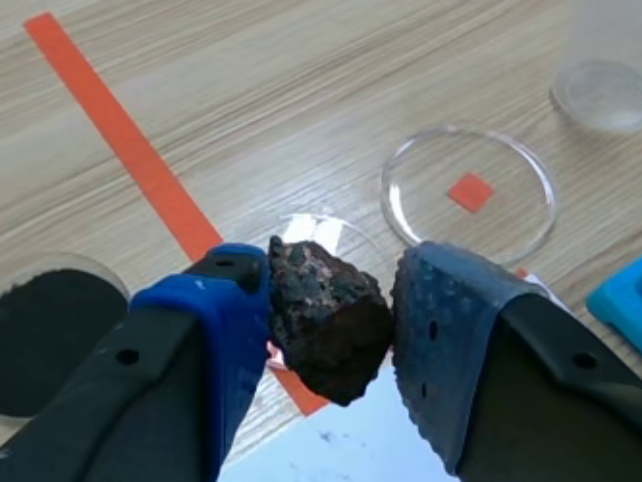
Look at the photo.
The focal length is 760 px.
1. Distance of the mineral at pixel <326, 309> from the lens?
The camera is 13.7 cm from the mineral at pixel <326, 309>.
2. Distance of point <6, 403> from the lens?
The camera is 33.0 cm from point <6, 403>.
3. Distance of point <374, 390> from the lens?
The camera is 34.5 cm from point <374, 390>.
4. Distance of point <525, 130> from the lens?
The camera is 44.4 cm from point <525, 130>.
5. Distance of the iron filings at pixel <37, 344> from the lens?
The camera is 34.8 cm from the iron filings at pixel <37, 344>.
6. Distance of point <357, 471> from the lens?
The camera is 32.1 cm from point <357, 471>.
